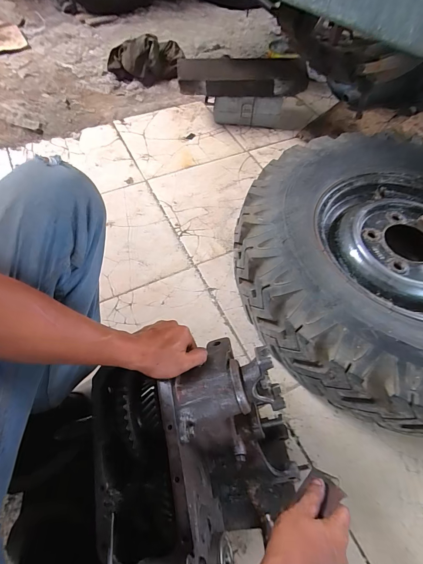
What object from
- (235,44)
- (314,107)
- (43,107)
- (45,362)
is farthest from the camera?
(235,44)

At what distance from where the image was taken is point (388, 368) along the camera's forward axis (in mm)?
491

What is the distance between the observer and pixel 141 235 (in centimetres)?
90.2

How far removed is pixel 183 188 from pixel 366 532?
96.9cm

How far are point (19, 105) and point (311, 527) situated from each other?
1.64 metres

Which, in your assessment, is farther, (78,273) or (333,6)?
(333,6)

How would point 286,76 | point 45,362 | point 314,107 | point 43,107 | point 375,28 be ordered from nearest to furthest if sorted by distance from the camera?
1. point 45,362
2. point 375,28
3. point 286,76
4. point 43,107
5. point 314,107

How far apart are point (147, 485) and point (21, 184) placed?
1.411ft

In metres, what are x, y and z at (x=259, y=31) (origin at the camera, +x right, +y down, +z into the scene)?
(0.297, -1.557, 1.870)

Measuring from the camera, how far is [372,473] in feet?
1.93

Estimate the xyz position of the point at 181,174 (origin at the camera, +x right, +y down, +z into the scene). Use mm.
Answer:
(-105, -377, 1056)

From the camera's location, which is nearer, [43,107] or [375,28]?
[375,28]

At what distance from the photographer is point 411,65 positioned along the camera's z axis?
99.4cm

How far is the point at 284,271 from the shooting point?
0.59m

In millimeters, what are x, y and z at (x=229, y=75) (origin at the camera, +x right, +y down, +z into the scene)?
(64, -730, 1062)

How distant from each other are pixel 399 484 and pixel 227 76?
125.3cm

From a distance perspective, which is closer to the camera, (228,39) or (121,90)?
(121,90)

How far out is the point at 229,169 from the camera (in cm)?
107.7

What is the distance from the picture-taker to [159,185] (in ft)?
3.34

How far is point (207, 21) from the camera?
1775 mm

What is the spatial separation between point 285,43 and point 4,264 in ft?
4.89

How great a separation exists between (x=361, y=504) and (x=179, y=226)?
790mm

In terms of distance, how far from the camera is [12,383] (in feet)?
1.17
